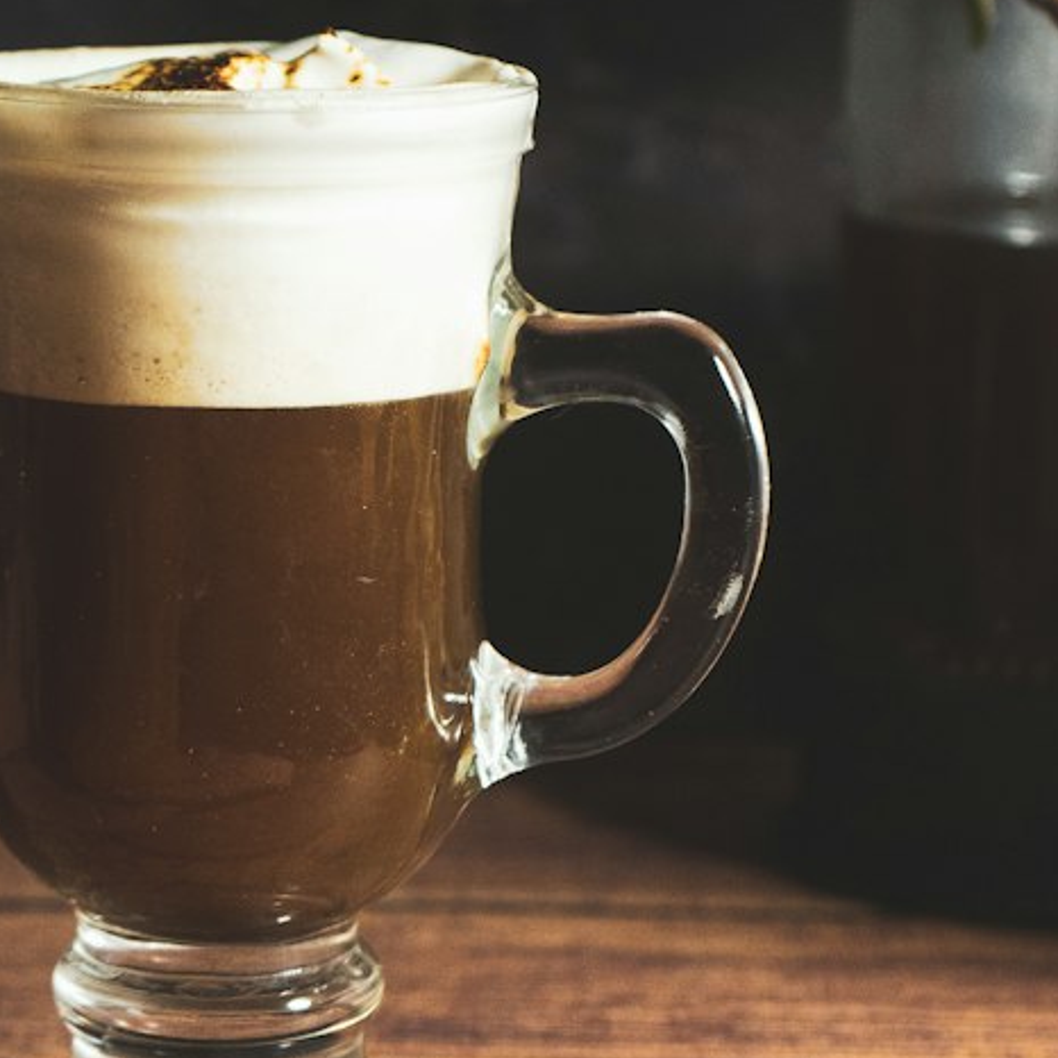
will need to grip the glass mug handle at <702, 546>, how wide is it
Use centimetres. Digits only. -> 3.8
